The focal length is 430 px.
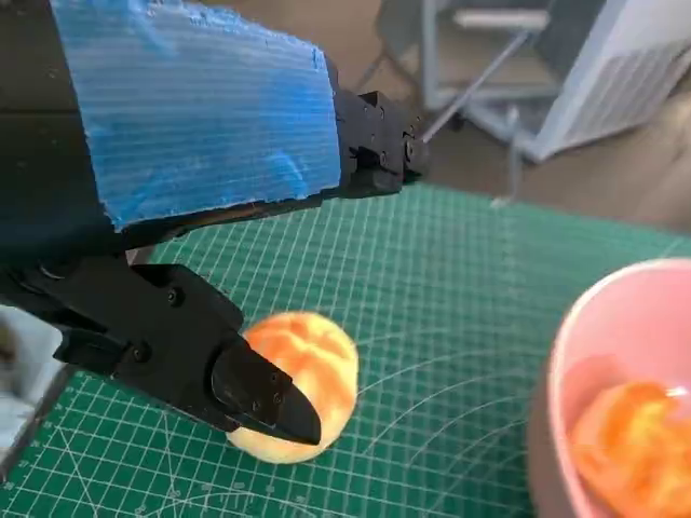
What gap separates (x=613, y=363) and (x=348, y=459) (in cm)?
15.3

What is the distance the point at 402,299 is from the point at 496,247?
0.100 m

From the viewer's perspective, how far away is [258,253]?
316 millimetres

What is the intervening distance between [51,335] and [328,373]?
0.580 ft

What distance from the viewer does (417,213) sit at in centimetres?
36.0

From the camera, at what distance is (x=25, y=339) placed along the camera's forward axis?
25.1 centimetres

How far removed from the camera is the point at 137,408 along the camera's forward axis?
23.4 centimetres

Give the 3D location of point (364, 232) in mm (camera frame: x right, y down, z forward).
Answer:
(16, -23, 340)

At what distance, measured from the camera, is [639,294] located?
0.210 metres

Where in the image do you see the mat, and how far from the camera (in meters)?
(454, 303), 0.303 meters

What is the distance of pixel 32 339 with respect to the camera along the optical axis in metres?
0.252

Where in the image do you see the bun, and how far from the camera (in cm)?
(308, 378), 20.0 cm

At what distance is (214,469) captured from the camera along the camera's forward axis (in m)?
0.219

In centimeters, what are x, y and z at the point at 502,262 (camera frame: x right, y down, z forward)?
(12.5, 0.1, 33.3)

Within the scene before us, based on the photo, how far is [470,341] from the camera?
0.284 meters

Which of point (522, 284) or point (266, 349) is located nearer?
point (266, 349)

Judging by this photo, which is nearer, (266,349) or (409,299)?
(266,349)

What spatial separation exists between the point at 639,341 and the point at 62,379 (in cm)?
32.1
